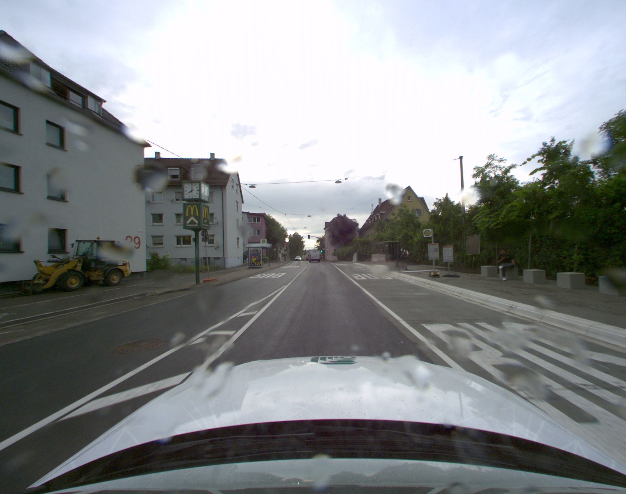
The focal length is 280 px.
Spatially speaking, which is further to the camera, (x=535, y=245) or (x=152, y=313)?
(x=535, y=245)

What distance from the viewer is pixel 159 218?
38.2m

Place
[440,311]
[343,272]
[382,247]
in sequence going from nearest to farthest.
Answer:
1. [440,311]
2. [343,272]
3. [382,247]

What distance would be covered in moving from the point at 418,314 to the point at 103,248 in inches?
666

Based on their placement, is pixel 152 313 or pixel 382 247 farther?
pixel 382 247

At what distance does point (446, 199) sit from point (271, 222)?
49149mm

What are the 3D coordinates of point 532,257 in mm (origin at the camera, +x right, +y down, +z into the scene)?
(10288, 477, 12304)

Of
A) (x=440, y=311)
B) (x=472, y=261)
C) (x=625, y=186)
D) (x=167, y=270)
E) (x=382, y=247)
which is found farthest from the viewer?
(x=382, y=247)

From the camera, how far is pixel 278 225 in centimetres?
6614

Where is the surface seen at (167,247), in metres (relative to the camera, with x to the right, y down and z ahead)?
(-17.07, 0.04, 33.77)

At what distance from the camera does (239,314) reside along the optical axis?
730cm

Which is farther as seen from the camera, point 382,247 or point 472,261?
point 382,247

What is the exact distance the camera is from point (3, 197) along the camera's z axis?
13591 millimetres

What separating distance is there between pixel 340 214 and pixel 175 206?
41.5 metres

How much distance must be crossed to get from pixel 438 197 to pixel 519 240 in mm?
10559

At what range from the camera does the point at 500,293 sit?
8359 millimetres

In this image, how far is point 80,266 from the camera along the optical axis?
15.0m

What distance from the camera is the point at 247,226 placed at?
195 feet

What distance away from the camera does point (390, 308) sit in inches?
296

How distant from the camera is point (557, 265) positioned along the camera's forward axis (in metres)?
11.1

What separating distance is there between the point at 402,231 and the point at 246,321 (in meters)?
34.8

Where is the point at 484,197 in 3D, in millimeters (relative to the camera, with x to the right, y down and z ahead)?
(9807, -2768, 15206)

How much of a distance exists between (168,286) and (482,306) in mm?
15519
